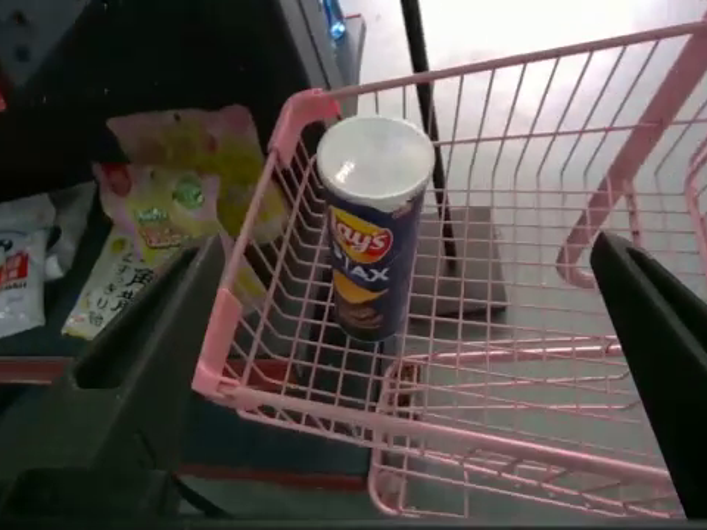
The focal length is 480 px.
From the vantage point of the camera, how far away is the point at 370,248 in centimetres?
30.6

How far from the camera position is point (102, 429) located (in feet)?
0.23

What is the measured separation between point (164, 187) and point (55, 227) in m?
0.35

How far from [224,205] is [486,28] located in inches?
57.95

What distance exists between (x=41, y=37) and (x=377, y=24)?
1682mm

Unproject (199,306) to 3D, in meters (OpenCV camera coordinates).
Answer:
(-0.034, 0.009, 0.105)

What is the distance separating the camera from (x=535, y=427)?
89.9cm

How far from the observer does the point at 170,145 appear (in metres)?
0.55

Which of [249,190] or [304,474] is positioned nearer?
[249,190]

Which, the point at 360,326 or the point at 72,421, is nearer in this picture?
the point at 72,421

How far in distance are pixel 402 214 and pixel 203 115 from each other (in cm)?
34.1

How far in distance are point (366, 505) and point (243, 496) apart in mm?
246

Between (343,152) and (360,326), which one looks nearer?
(343,152)

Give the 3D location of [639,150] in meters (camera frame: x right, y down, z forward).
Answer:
(0.296, -0.118, 0.487)

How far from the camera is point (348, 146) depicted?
28.5 centimetres

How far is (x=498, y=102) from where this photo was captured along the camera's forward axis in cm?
144.0

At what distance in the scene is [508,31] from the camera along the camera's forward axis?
1636mm

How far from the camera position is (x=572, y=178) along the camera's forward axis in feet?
4.08

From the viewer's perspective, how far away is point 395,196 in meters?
0.27

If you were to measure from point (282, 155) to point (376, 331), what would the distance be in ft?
0.60

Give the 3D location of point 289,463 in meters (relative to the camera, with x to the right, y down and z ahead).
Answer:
(-0.118, 0.364, 0.882)

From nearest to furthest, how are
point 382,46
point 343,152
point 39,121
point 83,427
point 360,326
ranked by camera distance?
point 83,427 → point 343,152 → point 360,326 → point 39,121 → point 382,46

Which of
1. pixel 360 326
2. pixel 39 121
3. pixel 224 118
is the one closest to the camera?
pixel 360 326
